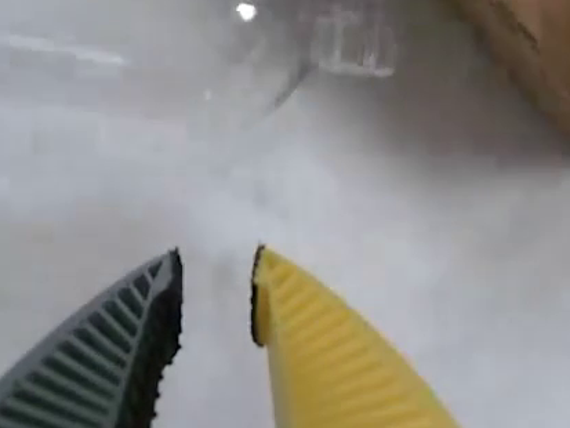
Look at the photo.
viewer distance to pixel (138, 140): 15.1 cm
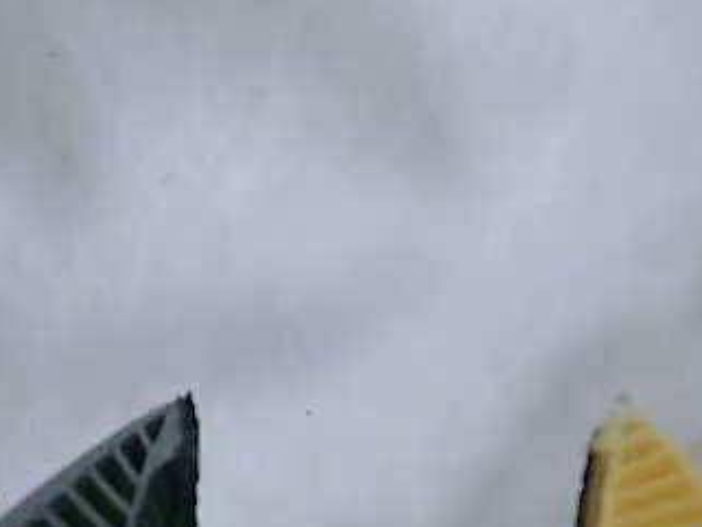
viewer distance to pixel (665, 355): 15.6 cm
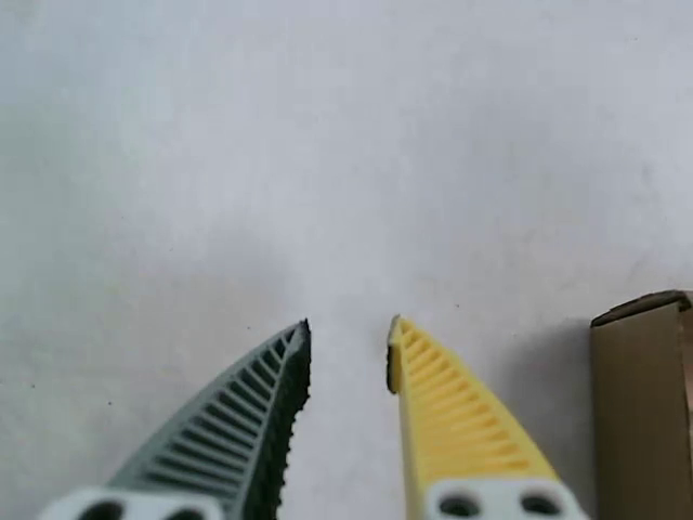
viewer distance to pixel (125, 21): 22.3 cm
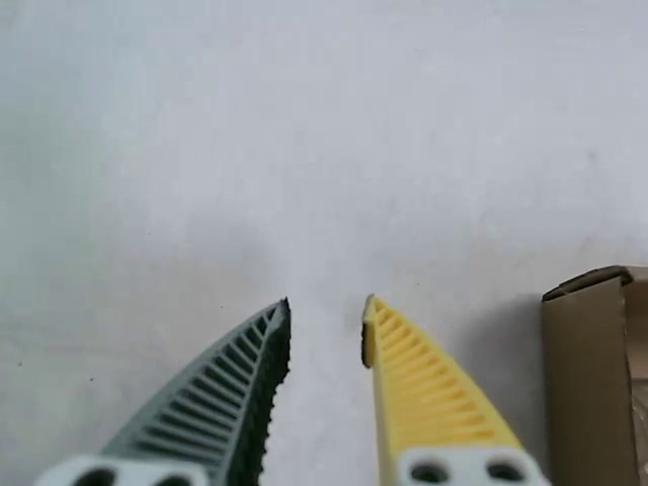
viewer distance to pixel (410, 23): 23.6 cm
